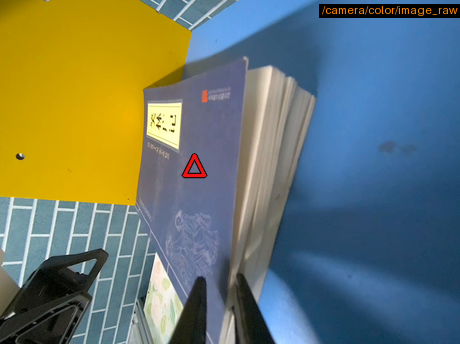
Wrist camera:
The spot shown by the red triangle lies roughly six centimetres from the fingertips.
